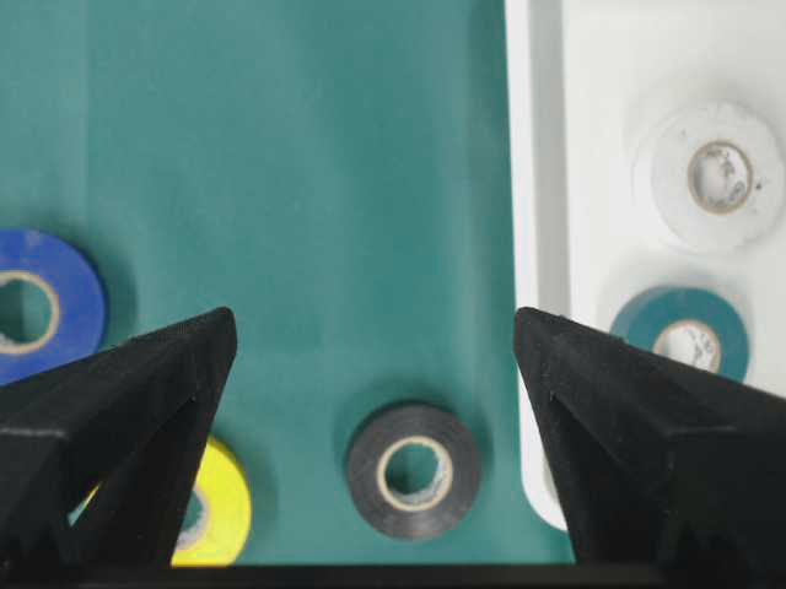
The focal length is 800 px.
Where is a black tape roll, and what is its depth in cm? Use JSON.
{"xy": [424, 514], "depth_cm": 38.9}
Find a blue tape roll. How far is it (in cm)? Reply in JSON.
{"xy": [661, 309], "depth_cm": 39.9}
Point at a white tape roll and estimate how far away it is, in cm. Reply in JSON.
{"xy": [708, 172], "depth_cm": 41.7}
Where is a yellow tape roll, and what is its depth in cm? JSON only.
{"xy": [214, 540], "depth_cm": 37.0}
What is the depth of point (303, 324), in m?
0.39
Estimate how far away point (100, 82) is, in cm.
36.7
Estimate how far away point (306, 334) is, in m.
0.39
